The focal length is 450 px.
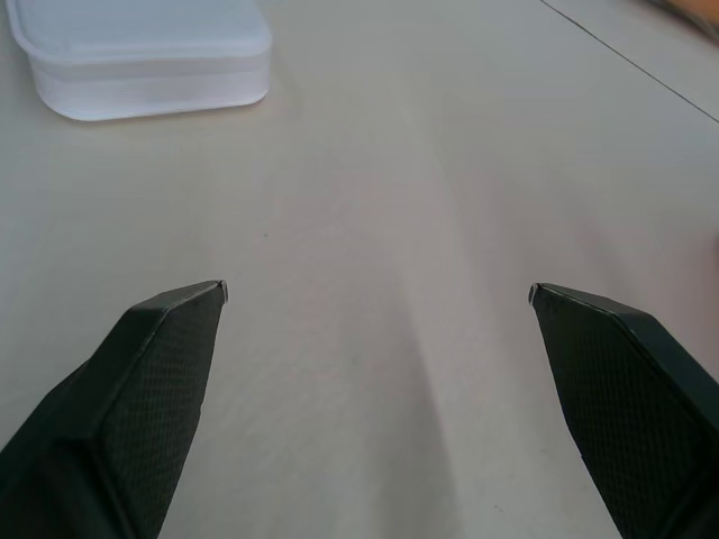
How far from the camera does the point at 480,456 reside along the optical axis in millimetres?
127

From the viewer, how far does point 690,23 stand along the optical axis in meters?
0.37

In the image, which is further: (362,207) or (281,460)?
(362,207)

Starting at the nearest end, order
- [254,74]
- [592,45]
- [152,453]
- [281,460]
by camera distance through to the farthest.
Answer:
[152,453] < [281,460] < [254,74] < [592,45]

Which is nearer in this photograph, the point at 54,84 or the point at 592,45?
the point at 54,84

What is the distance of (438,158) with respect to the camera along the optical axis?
0.651 ft

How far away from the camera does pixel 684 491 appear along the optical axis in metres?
0.06

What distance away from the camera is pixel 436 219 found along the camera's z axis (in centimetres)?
18.0

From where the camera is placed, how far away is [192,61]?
5.96 inches

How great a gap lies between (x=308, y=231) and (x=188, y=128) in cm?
6.4

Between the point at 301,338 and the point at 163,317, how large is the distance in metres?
0.07

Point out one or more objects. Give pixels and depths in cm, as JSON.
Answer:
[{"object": "white box", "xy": [142, 57], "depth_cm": 14.4}]

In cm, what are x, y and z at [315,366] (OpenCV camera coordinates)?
(-1.2, 3.0, 13.4)

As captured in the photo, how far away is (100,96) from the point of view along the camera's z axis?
14.9 centimetres

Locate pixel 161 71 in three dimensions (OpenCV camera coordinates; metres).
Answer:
(-0.066, -0.068, 0.150)

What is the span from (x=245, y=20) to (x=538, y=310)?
14.4 centimetres

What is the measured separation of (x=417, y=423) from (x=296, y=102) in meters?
0.14

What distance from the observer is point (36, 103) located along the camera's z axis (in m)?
0.16
